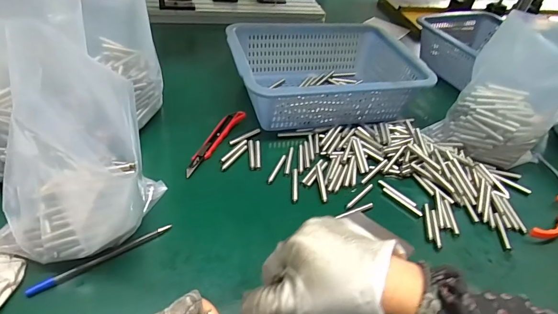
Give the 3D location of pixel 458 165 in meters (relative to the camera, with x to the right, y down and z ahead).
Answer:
(0.255, 0.012, 0.518)

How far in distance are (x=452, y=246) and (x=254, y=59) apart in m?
0.457

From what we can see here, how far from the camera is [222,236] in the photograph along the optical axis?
0.417 m

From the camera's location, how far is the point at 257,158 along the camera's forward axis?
51.9cm

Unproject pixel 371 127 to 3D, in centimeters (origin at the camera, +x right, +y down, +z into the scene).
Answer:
(15.0, -4.8, 59.3)

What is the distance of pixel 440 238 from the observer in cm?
44.2

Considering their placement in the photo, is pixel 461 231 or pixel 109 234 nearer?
pixel 109 234

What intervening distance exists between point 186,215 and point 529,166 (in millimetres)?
559

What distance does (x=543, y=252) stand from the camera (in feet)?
1.443

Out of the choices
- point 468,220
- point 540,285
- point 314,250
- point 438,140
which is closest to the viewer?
point 314,250

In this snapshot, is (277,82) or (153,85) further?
(277,82)

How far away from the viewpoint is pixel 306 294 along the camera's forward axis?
0.255m

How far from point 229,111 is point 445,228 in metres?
0.394

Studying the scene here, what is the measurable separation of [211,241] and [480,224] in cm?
34.2

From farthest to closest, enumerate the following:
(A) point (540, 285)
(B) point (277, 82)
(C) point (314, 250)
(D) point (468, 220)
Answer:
(B) point (277, 82), (D) point (468, 220), (A) point (540, 285), (C) point (314, 250)

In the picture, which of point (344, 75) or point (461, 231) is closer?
point (461, 231)

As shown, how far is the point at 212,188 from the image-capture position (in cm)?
47.3

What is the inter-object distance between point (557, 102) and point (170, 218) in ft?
1.762

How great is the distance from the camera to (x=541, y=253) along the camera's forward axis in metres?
0.439

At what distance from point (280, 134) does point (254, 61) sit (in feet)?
0.620

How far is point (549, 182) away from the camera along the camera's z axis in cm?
57.7

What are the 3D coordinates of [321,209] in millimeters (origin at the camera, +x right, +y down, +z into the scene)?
(54, 67, 461)

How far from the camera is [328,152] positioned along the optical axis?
0.542 metres
